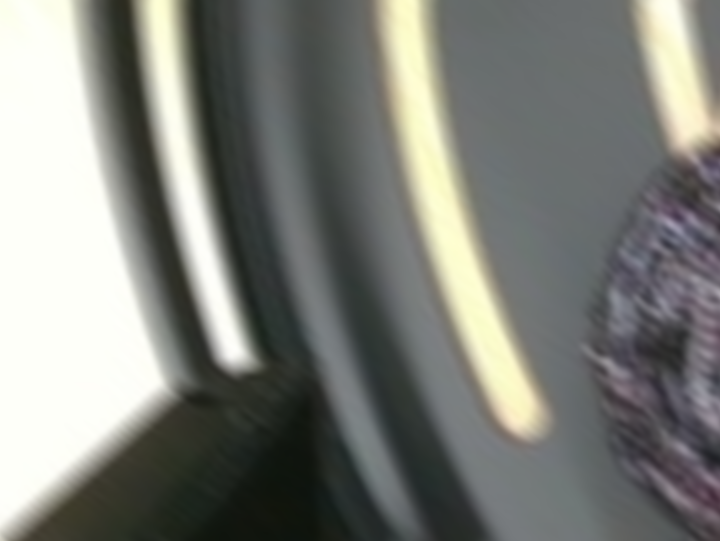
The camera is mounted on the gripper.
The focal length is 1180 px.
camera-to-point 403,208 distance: 18.5 cm
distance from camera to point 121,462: 8.4 cm
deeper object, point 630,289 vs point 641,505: point 641,505
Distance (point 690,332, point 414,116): 6.9 cm
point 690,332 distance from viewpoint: 13.4 cm
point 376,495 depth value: 17.9 cm
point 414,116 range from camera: 18.8 cm
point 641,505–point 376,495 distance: 4.0 cm
